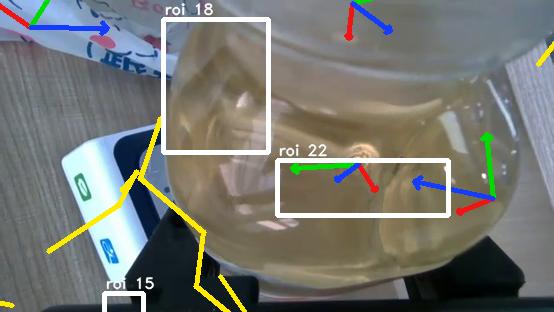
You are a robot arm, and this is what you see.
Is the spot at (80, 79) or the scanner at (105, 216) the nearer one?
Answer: scanner at (105, 216)
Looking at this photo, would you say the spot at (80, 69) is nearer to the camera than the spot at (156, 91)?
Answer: Yes.
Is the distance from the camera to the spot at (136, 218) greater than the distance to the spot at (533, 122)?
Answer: No.
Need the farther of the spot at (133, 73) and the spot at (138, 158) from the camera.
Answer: spot at (133, 73)
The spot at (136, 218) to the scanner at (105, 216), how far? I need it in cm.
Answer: 2.2
